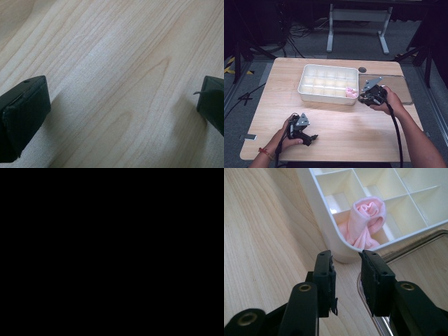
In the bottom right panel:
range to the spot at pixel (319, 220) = 201 mm
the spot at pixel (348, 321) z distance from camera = 194 mm
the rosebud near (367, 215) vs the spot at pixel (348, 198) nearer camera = the rosebud near (367, 215)
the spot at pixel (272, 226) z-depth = 209 mm
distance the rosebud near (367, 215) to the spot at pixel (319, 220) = 65 mm
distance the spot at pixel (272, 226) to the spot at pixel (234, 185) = 83 mm
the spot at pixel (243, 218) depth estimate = 204 mm
